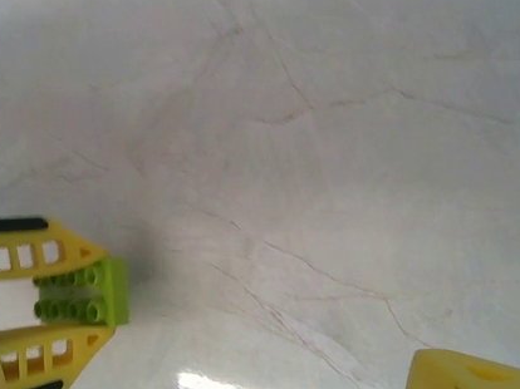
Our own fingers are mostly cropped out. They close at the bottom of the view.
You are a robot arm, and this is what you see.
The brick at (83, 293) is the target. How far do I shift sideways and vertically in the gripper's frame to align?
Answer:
2.2 inches left, 2.9 inches down.
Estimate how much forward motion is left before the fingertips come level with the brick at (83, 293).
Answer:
About 4.8 inches.
